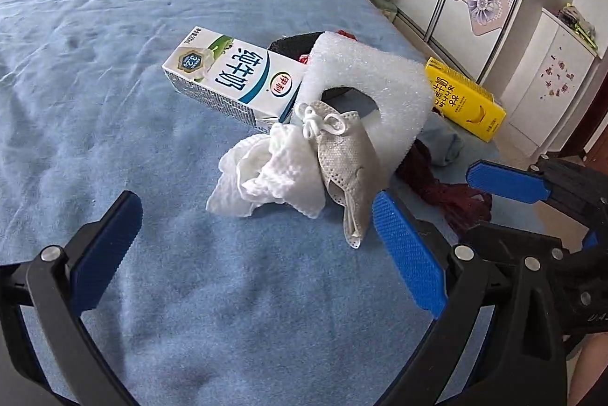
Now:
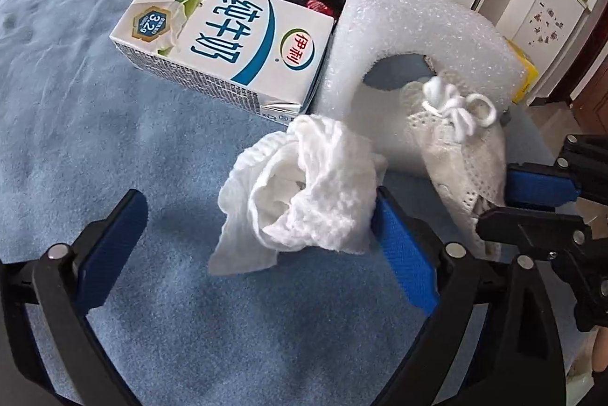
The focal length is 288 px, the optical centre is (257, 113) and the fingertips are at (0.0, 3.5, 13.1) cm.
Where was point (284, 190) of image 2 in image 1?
[258, 163]
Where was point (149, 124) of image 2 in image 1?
[181, 126]
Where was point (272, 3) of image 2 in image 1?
[270, 55]
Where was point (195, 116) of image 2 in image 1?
[213, 125]
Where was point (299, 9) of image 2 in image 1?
[287, 60]
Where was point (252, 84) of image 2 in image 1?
[250, 103]
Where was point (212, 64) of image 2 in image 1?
[227, 90]
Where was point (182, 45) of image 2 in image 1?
[209, 77]
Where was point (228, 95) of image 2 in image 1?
[236, 111]
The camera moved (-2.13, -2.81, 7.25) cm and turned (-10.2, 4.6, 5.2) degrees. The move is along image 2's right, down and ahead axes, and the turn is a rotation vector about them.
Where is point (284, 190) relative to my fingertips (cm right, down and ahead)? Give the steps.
Match in image 1: (258, 163)
Lens distortion: small
Without the rotation = (258, 163) rotated by (10.2, -4.6, -5.2) degrees = (237, 112)
Shift in y = 112 - 190 = -78 px
Pixels from centre = 112 - 113 = -1 px
Depth = (focal length * move down - pixels from centre * move ahead) / shift = (288 * (-2.81) - (-1) * 7.25) / (-78) = (-809.28 - (-7.25)) / (-78) = -802.03 / (-78) = 10.3 cm
Right of the camera = (x - centre x) * depth / focal length = (284 - 257) * 10.3 / 288 = 1.0 cm
Down from the camera = (y - centre y) * depth / focal length = (190 - 113) * 10.3 / 288 = 2.8 cm
From the fingertips = (right, down, depth) - fingertips = (1.0, 2.8, 10.3) - (0.0, 3.5, 13.1) = (1.0, -0.7, -2.8) cm
Between the fingers? maybe
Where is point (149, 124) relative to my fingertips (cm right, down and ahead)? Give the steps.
Match in image 1: (181, 126)
Lens distortion: small
Without the rotation = (181, 126) rotated by (10.2, -4.6, -5.2) degrees = (154, 82)
Shift in y = 82 - 124 = -42 px
Pixels from centre = 82 - 113 = -31 px
Depth = (focal length * move down - pixels from centre * move ahead) / shift = (288 * (-2.81) - (-31) * 7.25) / (-42) = (-809.28 - (-224.75)) / (-42) = -584.53 / (-42) = 13.9 cm
Right of the camera: about -5.5 cm
Down from the camera: about 0.6 cm
From the fingertips = (right, down, depth) - fingertips = (-5.5, 0.6, 13.9) - (0.0, 3.5, 13.1) = (-5.5, -2.9, 0.8) cm
Between the fingers? no
